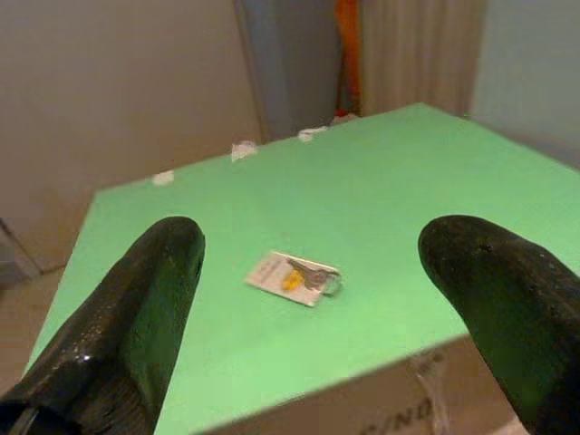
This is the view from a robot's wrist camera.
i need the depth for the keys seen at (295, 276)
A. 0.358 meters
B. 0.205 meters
A. 0.358 meters
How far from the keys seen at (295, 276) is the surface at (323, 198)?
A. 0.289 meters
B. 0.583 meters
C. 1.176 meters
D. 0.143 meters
D. 0.143 meters
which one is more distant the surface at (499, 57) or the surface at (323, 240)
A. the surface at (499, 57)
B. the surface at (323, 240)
A. the surface at (499, 57)
